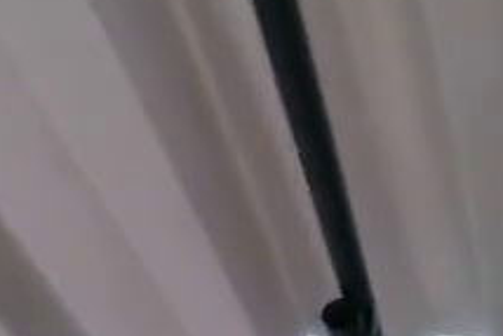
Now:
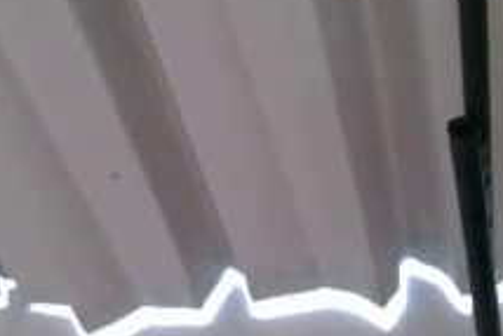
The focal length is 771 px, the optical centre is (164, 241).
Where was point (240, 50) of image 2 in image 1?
[74, 165]
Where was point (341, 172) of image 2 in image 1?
[216, 273]
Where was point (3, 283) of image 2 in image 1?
out of view
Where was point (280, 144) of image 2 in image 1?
[142, 254]
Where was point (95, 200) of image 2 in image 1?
out of view
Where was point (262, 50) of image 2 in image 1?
[98, 162]
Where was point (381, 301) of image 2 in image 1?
out of view
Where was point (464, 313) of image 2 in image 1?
out of view
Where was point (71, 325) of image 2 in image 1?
out of view
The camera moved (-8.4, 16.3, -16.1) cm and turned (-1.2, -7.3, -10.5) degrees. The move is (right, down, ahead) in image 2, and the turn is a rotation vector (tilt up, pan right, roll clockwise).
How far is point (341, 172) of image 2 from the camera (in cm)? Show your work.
Same point in image 1: (216, 273)
Lens distortion: small
Without the rotation = (216, 273) rotated by (1.2, 7.3, 10.5) degrees = (310, 275)
Disparity in y = 275 - 172 = 103 px
Pixels from centre = 275 - 241 = 34 px
Depth = (focal length * move down - pixels from centre * move ahead) / disparity = (771 * 16.3 - 34 * (-16.1)) / 103 = (12567.3 - (-547.4)) / 103 = 13114.7 / 103 = 127.3 cm
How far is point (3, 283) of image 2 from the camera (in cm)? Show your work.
Same point in image 1: out of view, so can't triangulate
Depth by eye ≈ 170.0 cm
